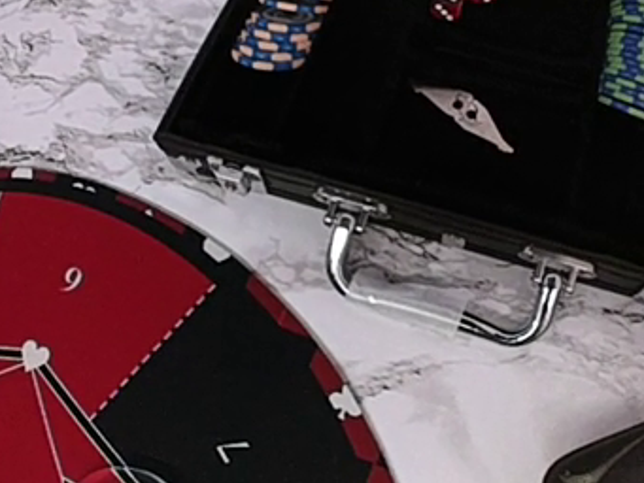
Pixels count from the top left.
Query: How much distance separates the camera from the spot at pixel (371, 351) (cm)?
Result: 29 cm
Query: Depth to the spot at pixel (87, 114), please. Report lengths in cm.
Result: 35 cm
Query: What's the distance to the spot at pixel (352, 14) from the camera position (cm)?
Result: 35 cm
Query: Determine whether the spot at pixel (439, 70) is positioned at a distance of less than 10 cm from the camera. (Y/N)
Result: N
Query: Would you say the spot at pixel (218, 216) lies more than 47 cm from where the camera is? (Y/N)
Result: N
